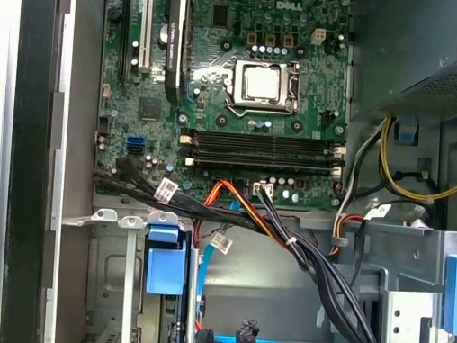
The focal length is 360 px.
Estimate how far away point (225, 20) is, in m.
0.35
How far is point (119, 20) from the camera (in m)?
0.35
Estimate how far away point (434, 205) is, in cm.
35.6
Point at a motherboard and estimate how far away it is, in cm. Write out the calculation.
Position in the image: (223, 83)
Endpoints: (101, 87), (346, 97)
Span in pixels = √((346 − 101)² + (97 − 87)²) = 245 px
Real span ≈ 24.4 cm
Distance from the camera = focal length × real span ÷ span in pixels = 360 × 24.4 ÷ 245 = 35.9 cm
